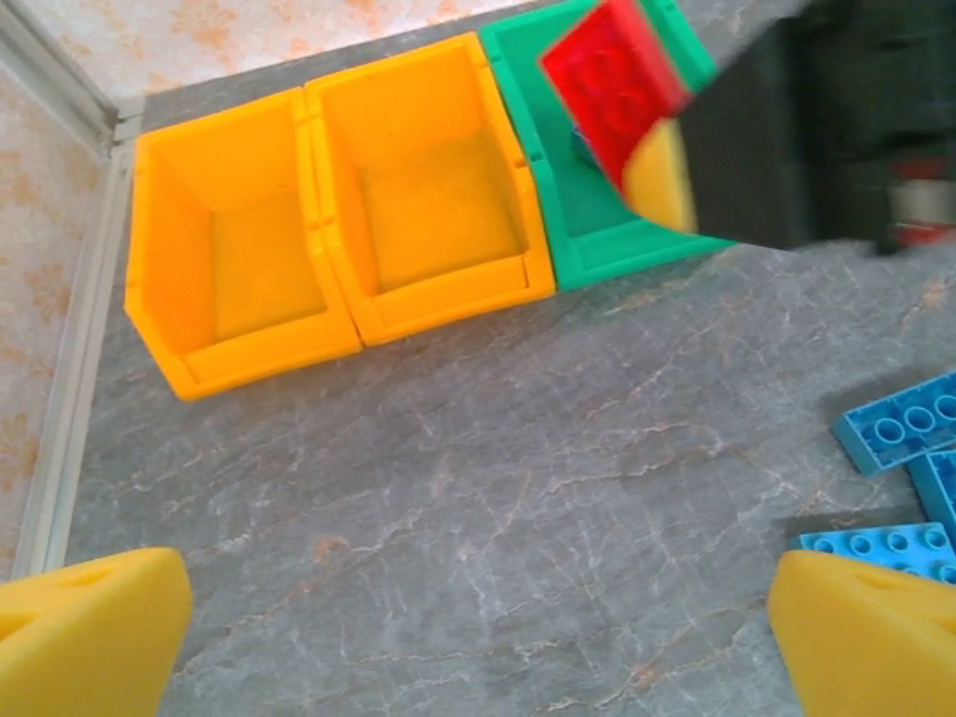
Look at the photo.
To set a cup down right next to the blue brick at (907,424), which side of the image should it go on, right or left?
Right.
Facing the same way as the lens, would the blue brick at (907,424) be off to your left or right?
Right.
